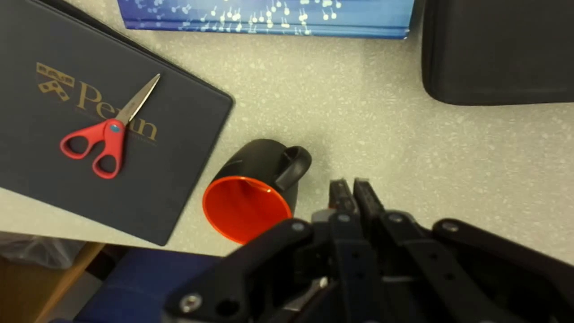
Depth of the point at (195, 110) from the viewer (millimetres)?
Somewhere near 347 millimetres.
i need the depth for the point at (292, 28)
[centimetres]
26 centimetres or so.
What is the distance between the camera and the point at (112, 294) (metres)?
Looks like 1.35 metres.
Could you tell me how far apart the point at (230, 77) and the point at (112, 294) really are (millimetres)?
They're about 1368 millimetres apart.
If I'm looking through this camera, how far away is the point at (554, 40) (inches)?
I'd say 8 inches.
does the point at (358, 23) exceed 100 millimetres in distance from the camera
Yes.
